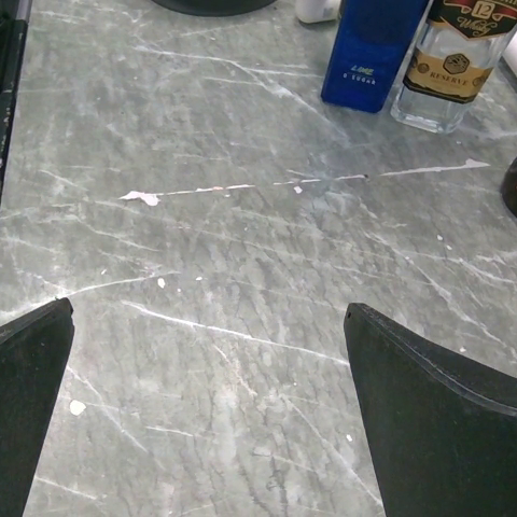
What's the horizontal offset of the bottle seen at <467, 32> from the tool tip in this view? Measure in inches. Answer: 7.4 right
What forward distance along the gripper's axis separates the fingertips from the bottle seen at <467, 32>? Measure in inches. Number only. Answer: 10.7
